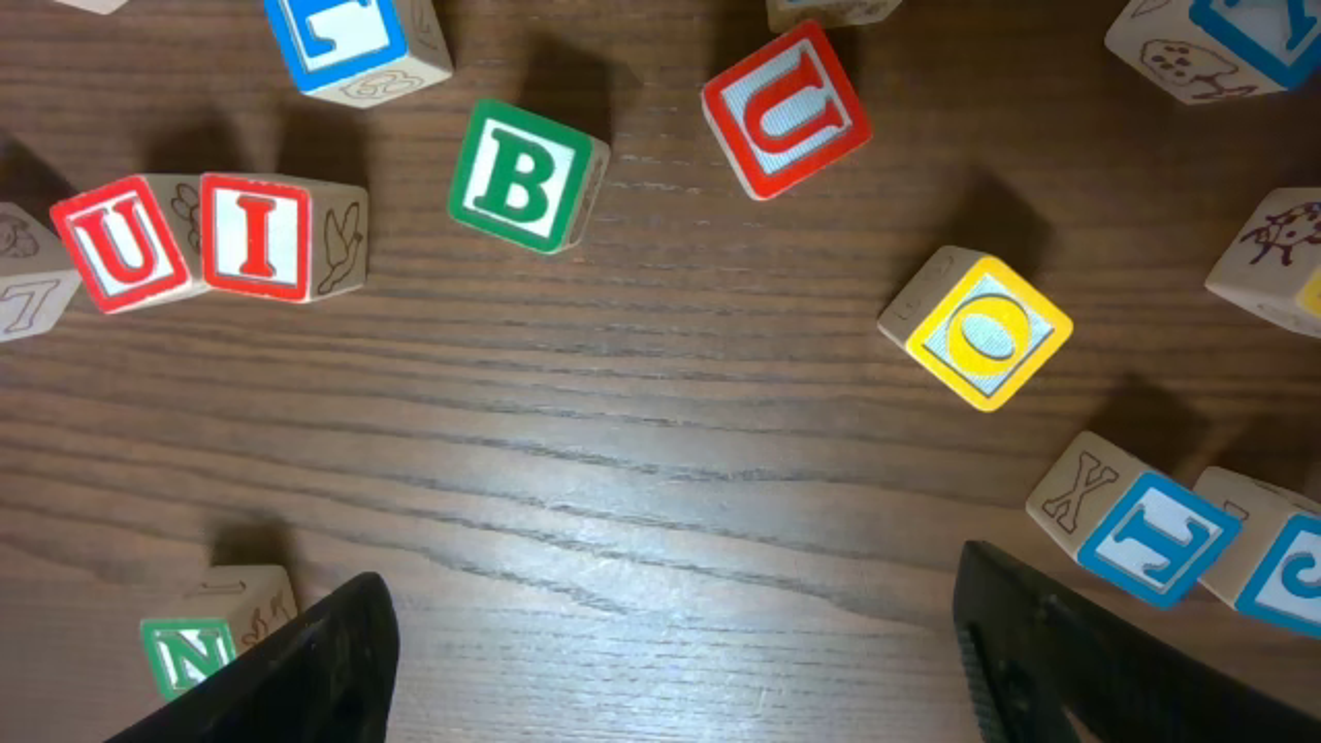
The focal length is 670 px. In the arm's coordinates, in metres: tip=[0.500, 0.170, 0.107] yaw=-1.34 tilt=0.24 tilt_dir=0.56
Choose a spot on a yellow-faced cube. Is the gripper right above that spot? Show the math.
Yellow-faced cube: pixel (975, 322)
Going straight down, the gripper lands at: (683, 409)
Error right in the picture ≈ 0.070 m
Error up in the picture ≈ 0.033 m
Picture right, in the arm's axes = (cos(yaw), sin(yaw)) = (cos(-1.34), sin(-1.34)) = (0.229, -0.973)
Picture up, in the arm's axes = (-sin(yaw), cos(yaw)) = (0.973, 0.229)
Move = error right × picture right + error up × picture up = 0.070 × (0.229, -0.973) + 0.033 × (0.973, 0.229) = (0.048, -0.061) m
Target = tip + move = (0.500, 0.170) + (0.048, -0.061) = (0.548, 0.109) m
Distance to move = √(0.048² + (-0.061)²) = 0.078 m
Lined up (within 0.02 m)? 0.078 ≥ 0.02, so no
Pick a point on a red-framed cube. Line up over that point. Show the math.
Red-framed cube: pixel (281, 223)
Going straight down, the gripper lands at: (683, 409)
Error right in the picture ≈ -0.101 m
Error up in the picture ≈ 0.055 m
Picture right, in the arm's axes = (cos(yaw), sin(yaw)) = (cos(-1.34), sin(-1.34)) = (0.229, -0.973)
Picture up, in the arm's axes = (-sin(yaw), cos(yaw)) = (0.973, 0.229)
Move = error right × picture right + error up × picture up = -0.101 × (0.229, -0.973) + 0.055 × (0.973, 0.229) = (0.030, 0.111) m
Target = tip + move = (0.500, 0.170) + (0.030, 0.111) = (0.530, 0.281) m
Distance to move = √(0.030² + 0.111²) = 0.115 m
Lined up before the move (within 0.02 m)? 0.115 ≥ 0.02, so no
